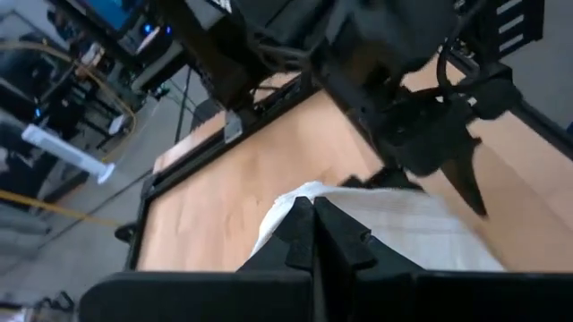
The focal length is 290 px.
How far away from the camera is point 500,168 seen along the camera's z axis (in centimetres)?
33.1

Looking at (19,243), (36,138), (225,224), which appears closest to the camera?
(225,224)

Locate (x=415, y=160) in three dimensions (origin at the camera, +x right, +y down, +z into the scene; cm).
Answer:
(9.2, -0.3, 20.9)

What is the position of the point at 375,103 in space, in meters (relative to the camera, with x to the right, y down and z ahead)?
(0.072, -0.051, 0.242)

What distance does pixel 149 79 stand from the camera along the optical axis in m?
1.001

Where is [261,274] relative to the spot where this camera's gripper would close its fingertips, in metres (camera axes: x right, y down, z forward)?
(-0.014, -0.005, -0.073)

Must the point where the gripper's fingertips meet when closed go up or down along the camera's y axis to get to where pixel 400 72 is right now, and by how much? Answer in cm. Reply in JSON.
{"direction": "up", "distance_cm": 8.0}

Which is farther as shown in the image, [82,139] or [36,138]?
[82,139]

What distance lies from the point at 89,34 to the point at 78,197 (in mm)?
4067

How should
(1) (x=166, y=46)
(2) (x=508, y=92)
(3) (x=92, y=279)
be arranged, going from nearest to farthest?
(2) (x=508, y=92) < (1) (x=166, y=46) < (3) (x=92, y=279)

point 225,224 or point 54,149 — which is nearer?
point 225,224

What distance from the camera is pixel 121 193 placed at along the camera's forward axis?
3.341 m

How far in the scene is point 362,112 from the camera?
0.248 metres

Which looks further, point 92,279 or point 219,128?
point 92,279

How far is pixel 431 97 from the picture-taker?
0.711 ft

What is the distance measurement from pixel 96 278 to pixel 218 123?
262.4cm

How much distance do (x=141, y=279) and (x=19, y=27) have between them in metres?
5.878

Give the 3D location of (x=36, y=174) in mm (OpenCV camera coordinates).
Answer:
(-3912, 155, 4437)

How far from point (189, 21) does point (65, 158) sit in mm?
4280

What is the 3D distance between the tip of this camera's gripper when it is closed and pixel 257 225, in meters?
0.405

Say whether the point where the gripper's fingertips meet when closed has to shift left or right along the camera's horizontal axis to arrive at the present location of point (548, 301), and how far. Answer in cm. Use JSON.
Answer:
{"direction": "right", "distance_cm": 2.2}

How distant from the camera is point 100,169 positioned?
400.7 cm

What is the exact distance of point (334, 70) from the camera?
22.7 cm

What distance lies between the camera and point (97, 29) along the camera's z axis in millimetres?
916

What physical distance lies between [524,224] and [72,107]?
5.367m

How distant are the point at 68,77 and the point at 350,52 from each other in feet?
16.623

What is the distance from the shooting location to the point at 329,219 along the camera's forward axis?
8.4cm
